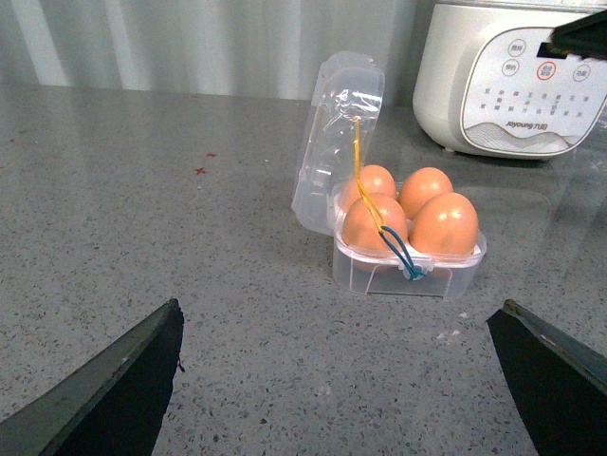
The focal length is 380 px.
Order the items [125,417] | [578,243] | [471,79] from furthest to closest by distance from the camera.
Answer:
[471,79] > [578,243] > [125,417]

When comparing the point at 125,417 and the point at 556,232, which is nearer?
the point at 125,417

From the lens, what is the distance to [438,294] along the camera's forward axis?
9.93 inches

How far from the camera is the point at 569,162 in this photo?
19.33 inches

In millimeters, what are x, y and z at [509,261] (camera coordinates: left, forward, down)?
(-162, 295, 22)

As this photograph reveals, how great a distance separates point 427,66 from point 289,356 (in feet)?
1.421

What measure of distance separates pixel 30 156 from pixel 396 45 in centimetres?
57.1

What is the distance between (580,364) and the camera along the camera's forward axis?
0.242 feet

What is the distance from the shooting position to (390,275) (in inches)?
9.52

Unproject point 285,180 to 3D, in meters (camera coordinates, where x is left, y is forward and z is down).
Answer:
(0.019, 0.397, -0.055)

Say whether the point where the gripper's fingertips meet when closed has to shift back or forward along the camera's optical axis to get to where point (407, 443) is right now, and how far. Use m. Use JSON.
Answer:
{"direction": "forward", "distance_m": 0.068}

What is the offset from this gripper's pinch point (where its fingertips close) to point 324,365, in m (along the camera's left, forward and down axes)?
(-0.003, 0.102, 0.049)

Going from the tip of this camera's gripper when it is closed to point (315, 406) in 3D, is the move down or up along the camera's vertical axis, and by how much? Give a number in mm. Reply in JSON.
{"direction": "down", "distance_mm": 62}

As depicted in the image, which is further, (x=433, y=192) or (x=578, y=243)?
(x=578, y=243)

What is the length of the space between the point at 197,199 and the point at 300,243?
0.386 ft

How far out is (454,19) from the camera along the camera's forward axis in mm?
423

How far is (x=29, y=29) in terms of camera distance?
65.8 cm

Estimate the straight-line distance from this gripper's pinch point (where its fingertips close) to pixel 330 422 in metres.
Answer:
0.101

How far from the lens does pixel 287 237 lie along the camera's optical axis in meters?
0.306

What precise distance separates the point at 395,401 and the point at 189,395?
10.2cm

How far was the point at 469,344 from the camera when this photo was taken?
221mm

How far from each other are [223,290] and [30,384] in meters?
0.111

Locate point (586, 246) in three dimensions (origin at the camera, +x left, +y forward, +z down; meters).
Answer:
(-0.243, 0.321, 0.011)

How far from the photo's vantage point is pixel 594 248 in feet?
1.044

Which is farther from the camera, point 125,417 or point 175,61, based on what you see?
point 175,61

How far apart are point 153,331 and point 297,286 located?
0.578 ft

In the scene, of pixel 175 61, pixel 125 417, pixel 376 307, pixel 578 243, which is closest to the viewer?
pixel 125 417
